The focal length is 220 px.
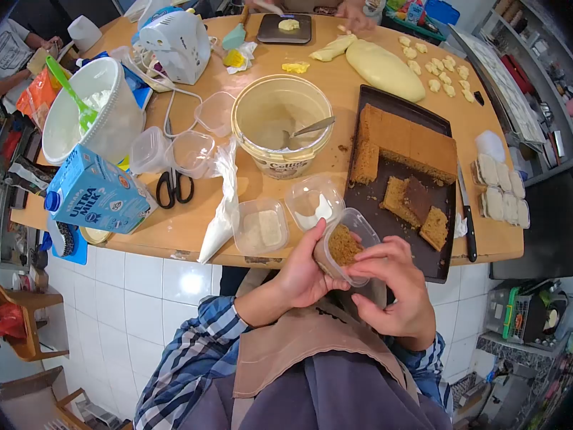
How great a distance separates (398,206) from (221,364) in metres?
0.342

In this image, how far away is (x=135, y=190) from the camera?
285 millimetres

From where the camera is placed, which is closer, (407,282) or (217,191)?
(407,282)

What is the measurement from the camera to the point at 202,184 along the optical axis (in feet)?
1.211

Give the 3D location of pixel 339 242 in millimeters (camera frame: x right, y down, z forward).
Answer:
(67, 34, 268)

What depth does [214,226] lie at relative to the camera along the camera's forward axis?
31.4 cm

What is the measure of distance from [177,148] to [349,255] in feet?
1.141

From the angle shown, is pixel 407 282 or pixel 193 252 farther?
pixel 193 252

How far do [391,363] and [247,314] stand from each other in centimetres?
20.6

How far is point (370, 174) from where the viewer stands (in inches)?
13.08

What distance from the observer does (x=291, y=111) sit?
34.0 centimetres

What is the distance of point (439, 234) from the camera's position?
336 millimetres

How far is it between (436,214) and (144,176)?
56.7 centimetres

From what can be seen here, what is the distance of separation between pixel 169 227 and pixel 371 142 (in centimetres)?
38.6

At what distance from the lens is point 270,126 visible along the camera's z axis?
35.5cm

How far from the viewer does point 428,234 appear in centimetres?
33.5

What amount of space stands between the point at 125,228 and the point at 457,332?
5.616 feet

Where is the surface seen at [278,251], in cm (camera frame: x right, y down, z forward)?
(-1.3, 5.9, 34.9)

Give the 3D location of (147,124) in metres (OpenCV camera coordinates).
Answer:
(-0.308, -0.202, 0.387)

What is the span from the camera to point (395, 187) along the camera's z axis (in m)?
0.354
